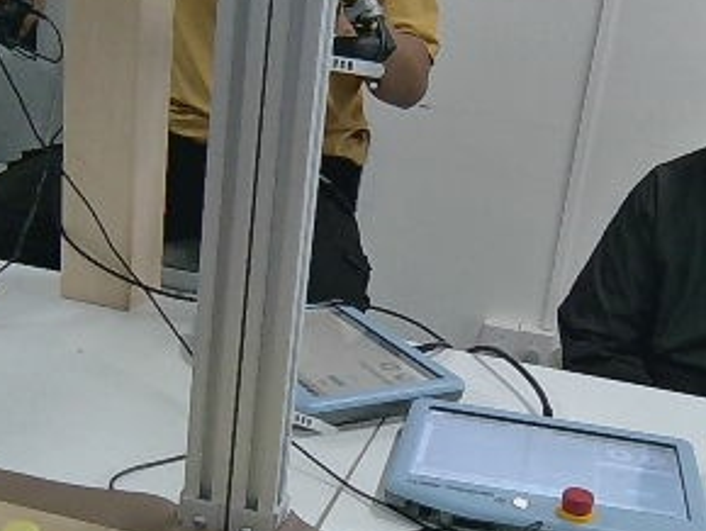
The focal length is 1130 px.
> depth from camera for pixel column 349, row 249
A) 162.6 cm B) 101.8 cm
A
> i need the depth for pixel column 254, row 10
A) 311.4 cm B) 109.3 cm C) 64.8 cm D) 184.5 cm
C
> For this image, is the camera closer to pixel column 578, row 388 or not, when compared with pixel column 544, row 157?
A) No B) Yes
B
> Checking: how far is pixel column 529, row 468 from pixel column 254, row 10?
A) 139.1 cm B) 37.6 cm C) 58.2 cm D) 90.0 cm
C
